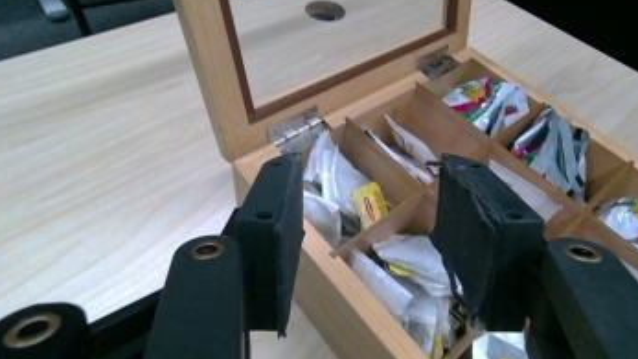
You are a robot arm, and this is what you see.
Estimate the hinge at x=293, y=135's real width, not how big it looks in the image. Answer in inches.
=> about 0.8 in
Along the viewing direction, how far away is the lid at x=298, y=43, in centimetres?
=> about 24.5 cm
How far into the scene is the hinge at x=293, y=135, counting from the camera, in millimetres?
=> about 247 mm
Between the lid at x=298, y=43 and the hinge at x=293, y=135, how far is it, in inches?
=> about 2.2 in
